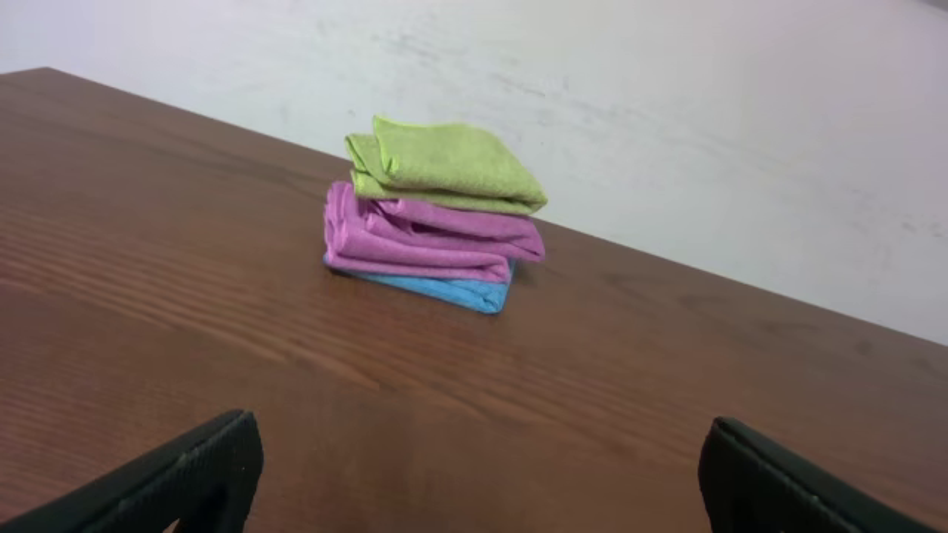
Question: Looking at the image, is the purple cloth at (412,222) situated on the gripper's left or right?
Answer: left

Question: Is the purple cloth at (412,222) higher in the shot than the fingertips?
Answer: Yes.

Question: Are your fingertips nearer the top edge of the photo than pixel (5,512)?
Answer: Yes.

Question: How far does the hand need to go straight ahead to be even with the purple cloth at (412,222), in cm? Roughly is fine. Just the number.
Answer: 30

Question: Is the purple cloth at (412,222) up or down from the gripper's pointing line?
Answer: down

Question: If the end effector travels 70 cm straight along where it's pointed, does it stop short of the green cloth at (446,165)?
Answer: No.

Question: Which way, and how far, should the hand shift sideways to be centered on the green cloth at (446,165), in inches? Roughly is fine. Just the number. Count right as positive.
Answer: -1

